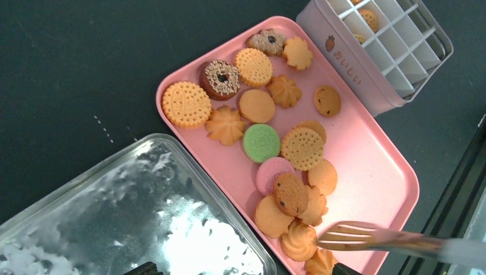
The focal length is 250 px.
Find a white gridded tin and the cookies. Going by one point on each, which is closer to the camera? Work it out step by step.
White gridded tin: pixel (355, 63), depth: about 31.2 cm
Cookies: pixel (302, 148), depth: about 27.0 cm
Compare the depths: 27.0 < 31.2
Closer: cookies
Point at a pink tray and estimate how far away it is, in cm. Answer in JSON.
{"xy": [367, 154], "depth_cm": 32.6}
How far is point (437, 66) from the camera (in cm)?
34.8
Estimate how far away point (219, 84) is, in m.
0.258
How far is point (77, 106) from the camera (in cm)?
22.3
